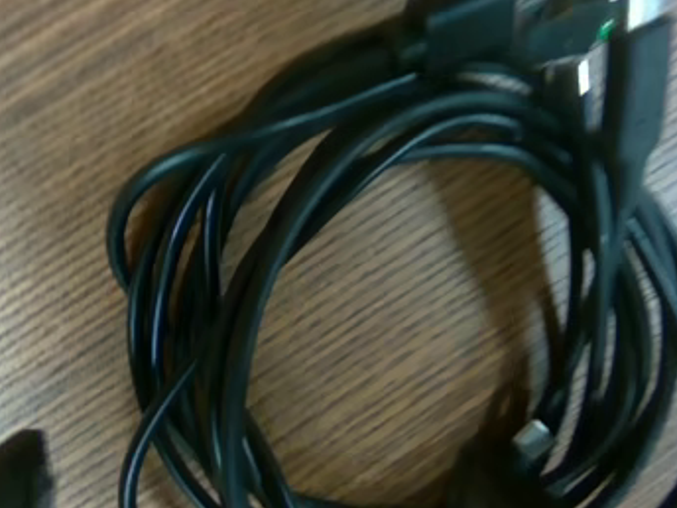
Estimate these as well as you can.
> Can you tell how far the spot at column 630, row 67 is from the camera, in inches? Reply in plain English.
The camera is separated from the spot at column 630, row 67 by 4.4 inches.
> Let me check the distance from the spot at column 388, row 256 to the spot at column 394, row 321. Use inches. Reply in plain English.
Straight-line distance, the spot at column 388, row 256 to the spot at column 394, row 321: 0.6 inches.
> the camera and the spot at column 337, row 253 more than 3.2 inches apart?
Yes
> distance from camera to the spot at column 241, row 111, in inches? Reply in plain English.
The distance from the camera to the spot at column 241, row 111 is 4.9 inches.
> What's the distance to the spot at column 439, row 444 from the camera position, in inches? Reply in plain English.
The z-distance from the camera to the spot at column 439, row 444 is 6.2 inches.
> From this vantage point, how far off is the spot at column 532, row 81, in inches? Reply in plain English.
Measured from the camera, the spot at column 532, row 81 is 5.0 inches away.
